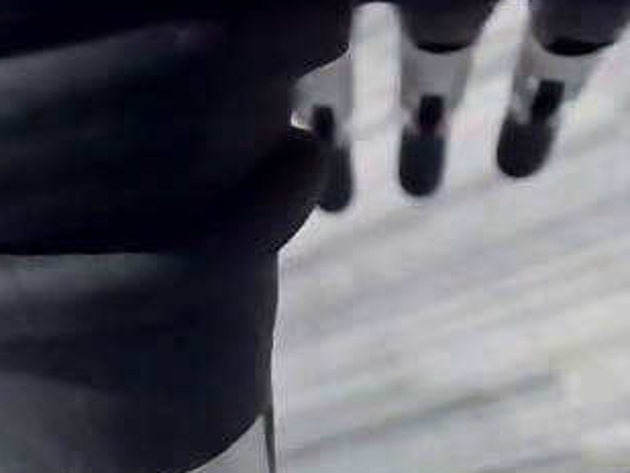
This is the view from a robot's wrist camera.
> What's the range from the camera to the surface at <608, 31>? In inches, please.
Somewhere near 4.4 inches.
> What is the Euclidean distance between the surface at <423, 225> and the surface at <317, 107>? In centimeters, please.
~61.0 centimeters
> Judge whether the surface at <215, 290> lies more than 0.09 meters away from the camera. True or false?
false
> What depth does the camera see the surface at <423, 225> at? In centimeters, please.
The surface at <423, 225> sits about 75.0 centimeters away.
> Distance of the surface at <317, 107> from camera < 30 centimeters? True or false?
true
